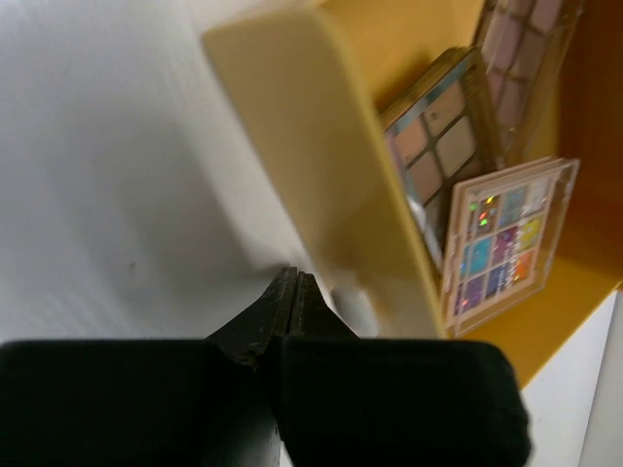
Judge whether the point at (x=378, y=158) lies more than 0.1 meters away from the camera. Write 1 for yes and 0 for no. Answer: 0
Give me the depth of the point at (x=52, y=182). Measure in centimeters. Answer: 10.0 centimeters
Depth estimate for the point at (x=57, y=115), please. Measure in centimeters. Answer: 9.6 centimeters
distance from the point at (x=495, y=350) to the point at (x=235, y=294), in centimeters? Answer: 11.8 centimeters
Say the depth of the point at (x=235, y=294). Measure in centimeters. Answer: 14.3 centimeters
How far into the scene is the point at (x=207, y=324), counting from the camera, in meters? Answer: 0.141 meters
